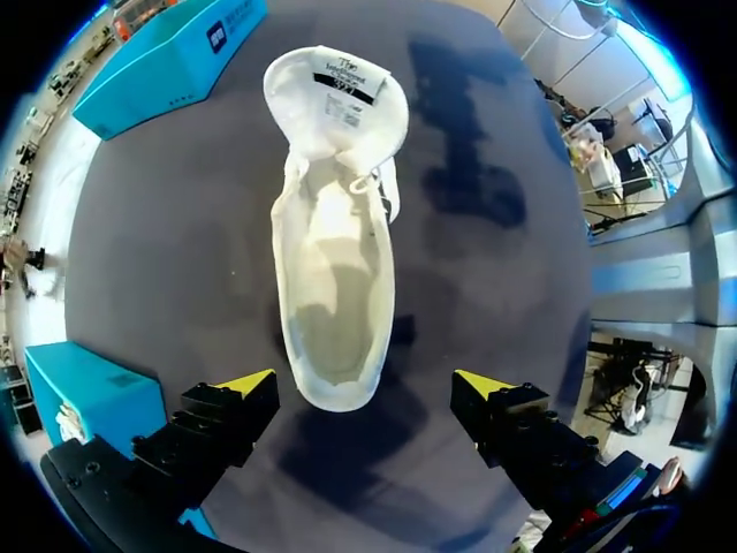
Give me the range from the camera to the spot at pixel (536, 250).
The spot at pixel (536, 250) sits about 27.0 centimeters away.
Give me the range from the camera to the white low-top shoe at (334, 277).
The white low-top shoe at (334, 277) sits about 23.1 centimeters away.
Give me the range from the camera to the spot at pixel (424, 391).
The spot at pixel (424, 391) sits about 24.1 centimeters away.
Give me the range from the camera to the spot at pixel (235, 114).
The spot at pixel (235, 114) sits about 23.8 centimeters away.
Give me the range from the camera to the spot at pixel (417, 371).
The spot at pixel (417, 371) sits about 24.2 centimeters away.
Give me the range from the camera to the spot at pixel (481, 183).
The spot at pixel (481, 183) sits about 26.7 centimeters away.
